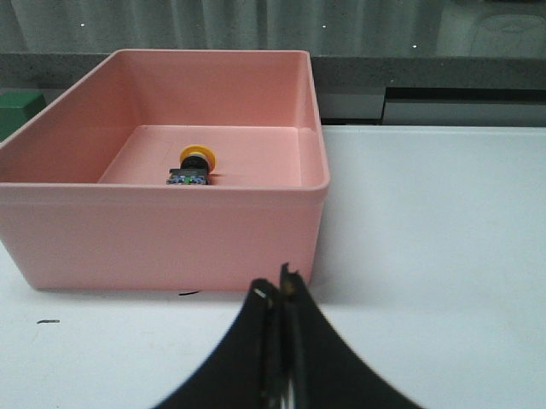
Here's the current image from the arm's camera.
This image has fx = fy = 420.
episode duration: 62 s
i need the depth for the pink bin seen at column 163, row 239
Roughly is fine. The camera is 29 cm from the pink bin seen at column 163, row 239.
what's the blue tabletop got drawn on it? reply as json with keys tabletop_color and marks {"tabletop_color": "white, not blue", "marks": "a couple of short dark dashes"}
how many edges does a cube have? A cube has 12 edges.
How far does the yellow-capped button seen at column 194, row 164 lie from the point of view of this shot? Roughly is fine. The camera is 42 cm from the yellow-capped button seen at column 194, row 164.
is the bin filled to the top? No, it's mostly empty.
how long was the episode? 62 s
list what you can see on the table bin, small round-topped device, green block, gripper tips
